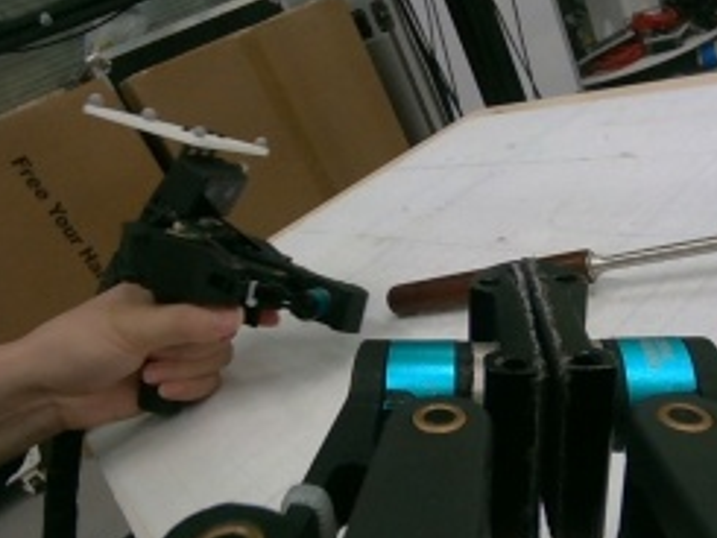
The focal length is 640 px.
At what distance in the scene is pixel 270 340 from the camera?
0.431 metres

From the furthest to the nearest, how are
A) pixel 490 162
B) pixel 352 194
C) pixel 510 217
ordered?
1. pixel 352 194
2. pixel 490 162
3. pixel 510 217

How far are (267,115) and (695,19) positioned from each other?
6.594 feet

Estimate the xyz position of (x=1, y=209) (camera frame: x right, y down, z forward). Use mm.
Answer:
(-934, -157, 1854)

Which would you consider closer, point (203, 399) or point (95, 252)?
point (203, 399)

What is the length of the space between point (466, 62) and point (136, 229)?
1.390 meters

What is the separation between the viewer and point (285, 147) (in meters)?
2.124

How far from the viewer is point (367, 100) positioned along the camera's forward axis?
7.308ft

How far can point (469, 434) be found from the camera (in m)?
0.065

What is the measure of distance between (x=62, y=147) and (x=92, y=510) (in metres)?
0.991

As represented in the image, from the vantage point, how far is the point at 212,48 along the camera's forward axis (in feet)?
6.597

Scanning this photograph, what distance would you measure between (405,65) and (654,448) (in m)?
2.347

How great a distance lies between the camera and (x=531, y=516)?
79 millimetres

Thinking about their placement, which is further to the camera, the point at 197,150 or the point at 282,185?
the point at 282,185

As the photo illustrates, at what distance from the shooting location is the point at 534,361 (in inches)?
3.06

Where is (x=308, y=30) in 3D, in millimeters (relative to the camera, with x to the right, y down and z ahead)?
(-149, -764, 2113)

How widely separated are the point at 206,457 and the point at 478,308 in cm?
26.7

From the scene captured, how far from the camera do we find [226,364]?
0.395m

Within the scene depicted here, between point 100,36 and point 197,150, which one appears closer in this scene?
point 197,150

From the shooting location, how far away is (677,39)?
8.609 feet

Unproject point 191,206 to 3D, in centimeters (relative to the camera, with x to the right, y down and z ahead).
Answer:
(-8.7, -3.3, 36.1)

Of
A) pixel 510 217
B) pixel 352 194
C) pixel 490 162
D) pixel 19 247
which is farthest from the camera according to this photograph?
pixel 19 247

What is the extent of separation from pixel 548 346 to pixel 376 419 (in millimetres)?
25
